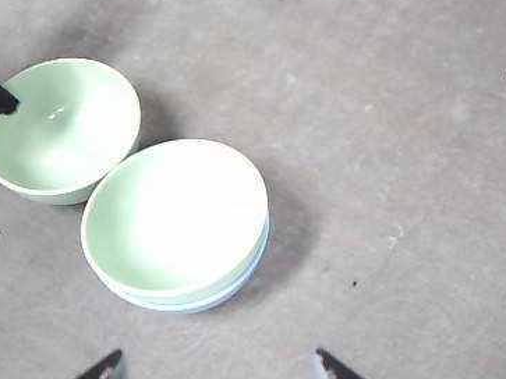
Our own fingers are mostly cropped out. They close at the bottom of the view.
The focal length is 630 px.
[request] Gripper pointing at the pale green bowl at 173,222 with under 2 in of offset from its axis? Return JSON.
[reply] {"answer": false}
